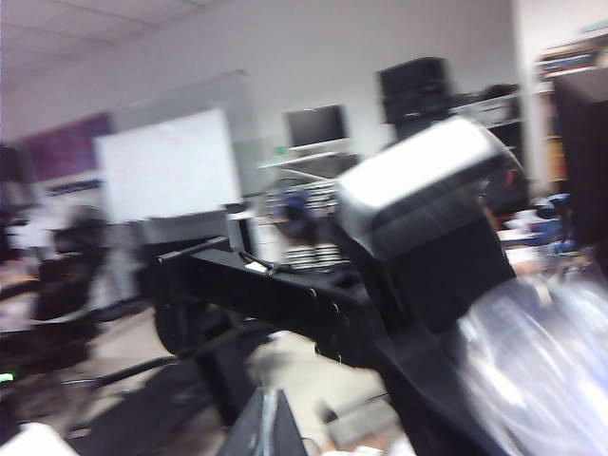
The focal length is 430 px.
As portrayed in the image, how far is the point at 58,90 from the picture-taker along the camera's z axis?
4538 millimetres

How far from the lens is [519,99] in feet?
9.740

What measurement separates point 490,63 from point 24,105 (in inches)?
183.75

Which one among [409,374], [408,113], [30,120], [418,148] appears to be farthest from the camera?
[30,120]

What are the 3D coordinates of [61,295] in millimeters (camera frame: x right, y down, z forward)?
(-1337, 373, 2341)

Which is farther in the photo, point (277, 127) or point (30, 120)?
point (30, 120)

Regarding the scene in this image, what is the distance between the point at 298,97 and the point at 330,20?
2.143ft

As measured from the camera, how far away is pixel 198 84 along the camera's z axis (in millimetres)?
4024

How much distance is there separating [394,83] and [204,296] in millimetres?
3016

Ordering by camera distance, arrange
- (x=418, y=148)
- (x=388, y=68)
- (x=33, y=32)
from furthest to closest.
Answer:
(x=33, y=32)
(x=388, y=68)
(x=418, y=148)

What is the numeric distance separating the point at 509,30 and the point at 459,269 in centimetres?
340.9

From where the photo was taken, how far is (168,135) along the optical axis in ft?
13.271

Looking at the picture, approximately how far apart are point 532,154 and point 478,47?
0.876 m

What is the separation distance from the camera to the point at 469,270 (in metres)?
0.220

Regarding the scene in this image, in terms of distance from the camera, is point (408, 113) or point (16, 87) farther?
point (16, 87)

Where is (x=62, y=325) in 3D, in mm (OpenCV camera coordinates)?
(-1315, 525, 2311)

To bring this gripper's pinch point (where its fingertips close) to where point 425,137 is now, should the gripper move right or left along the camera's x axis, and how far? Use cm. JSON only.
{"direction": "right", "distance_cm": 6.2}

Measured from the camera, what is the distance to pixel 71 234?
261.5 centimetres

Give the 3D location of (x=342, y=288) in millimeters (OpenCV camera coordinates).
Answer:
(25, 48, 332)

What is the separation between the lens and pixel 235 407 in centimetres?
48.4

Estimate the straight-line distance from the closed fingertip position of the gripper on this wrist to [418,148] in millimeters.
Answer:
135

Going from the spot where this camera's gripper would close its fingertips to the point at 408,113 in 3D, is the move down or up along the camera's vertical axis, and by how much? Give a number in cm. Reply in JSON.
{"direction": "up", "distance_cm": 79.0}

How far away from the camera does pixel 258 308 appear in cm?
40.7

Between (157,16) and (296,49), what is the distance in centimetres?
131.7

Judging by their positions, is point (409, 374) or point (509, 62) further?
point (509, 62)

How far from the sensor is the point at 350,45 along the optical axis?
3.520m

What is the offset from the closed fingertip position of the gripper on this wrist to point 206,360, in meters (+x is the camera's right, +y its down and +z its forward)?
(-0.108, 0.115, 0.395)
